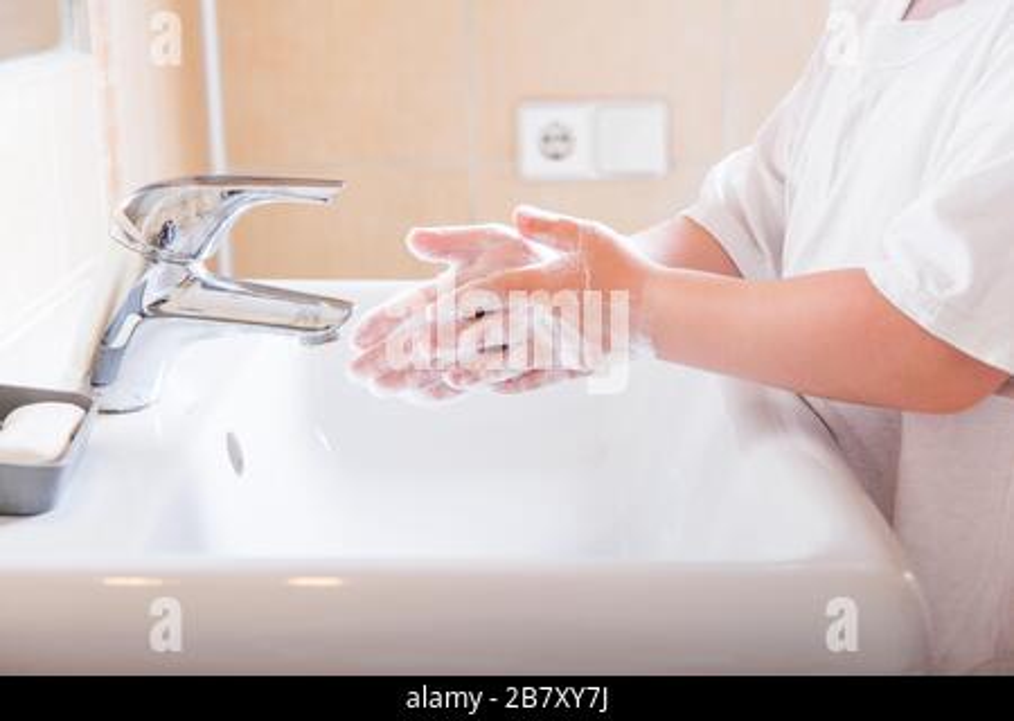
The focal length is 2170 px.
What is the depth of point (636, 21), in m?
1.536
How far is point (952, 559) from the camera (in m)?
0.936
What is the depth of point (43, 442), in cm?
91.2
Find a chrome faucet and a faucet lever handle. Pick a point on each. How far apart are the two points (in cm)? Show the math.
Chrome faucet: at (194, 287), depth: about 102.9 cm
Faucet lever handle: at (203, 212), depth: about 102.9 cm
Gap across the image: about 3.6 cm
Depth gap = 102.9 - 102.9 = 0.0 cm
Distance = sqrt(gap across the image^2 + depth gap^2) = sqrt(3.6^2 + 0.0^2) = 3.6 cm
